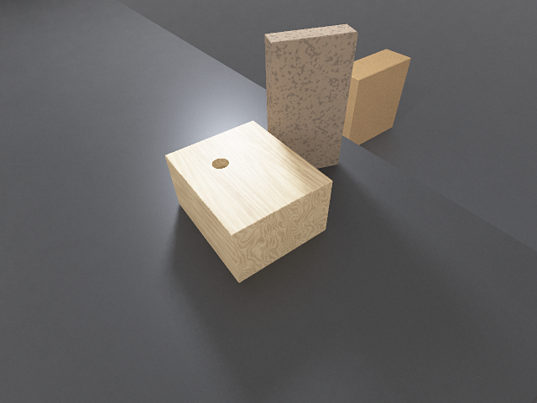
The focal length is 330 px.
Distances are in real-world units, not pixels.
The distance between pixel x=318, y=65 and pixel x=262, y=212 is 14 cm.
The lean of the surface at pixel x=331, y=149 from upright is 0°.
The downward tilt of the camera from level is 45°.
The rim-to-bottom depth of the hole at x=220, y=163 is 1 cm.
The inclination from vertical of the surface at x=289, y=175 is 90°.
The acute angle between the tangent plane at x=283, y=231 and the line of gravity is 0°.
